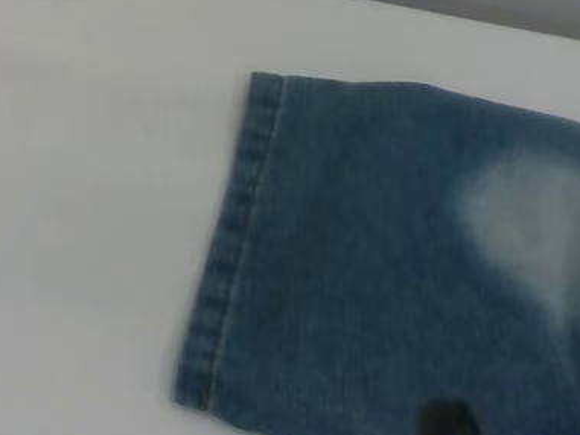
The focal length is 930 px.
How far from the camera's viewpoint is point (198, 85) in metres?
0.47

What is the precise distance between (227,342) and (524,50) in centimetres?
26.5

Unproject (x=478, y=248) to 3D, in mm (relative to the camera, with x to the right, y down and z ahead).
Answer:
(92, 15, 449)

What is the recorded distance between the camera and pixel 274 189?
1.460 feet

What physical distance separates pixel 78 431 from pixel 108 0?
0.743 feet

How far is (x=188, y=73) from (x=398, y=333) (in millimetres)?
171

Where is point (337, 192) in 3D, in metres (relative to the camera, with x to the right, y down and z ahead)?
(0.023, -0.012, 0.448)

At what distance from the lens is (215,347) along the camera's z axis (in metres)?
0.40

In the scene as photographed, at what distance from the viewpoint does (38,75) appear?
45.6 centimetres

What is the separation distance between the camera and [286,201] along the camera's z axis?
0.44 m

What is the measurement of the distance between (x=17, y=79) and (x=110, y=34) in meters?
0.05

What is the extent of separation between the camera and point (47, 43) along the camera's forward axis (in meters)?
0.47

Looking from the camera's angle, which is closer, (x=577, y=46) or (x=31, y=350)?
(x=31, y=350)

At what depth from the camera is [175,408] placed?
0.39 meters

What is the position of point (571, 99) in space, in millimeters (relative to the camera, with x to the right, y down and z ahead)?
(161, -68, 532)

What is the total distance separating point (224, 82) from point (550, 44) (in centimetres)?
20.4

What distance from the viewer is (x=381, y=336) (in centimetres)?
41.3

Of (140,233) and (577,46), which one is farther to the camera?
(577,46)

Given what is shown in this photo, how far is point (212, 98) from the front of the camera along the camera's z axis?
1.549 ft

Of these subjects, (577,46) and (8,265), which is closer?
(8,265)

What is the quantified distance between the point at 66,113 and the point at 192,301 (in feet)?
0.37
